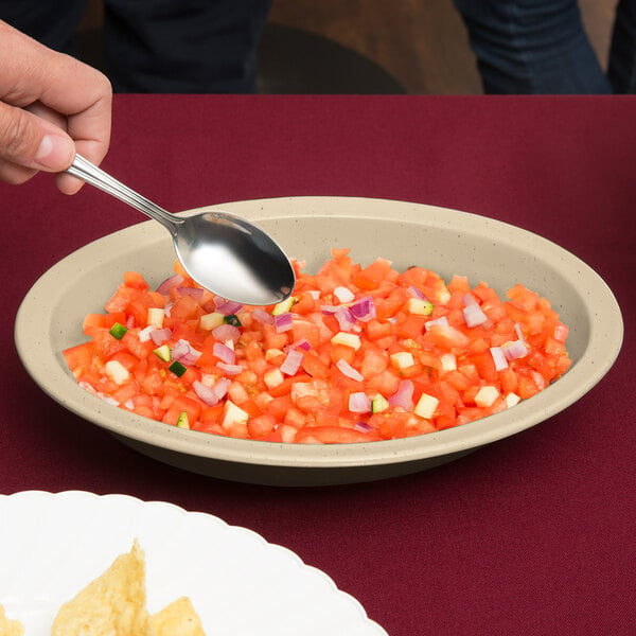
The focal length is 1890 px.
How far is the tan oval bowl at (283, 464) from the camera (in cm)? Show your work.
Opposite edges: (15, 338), (623, 338)
Physical size ~ 25.4 cm
Size in the image = 623 - 15 = 608 px
Depth = focal length * physical size / size in the image = 1890 * 25.4 / 608 = 79.0 cm
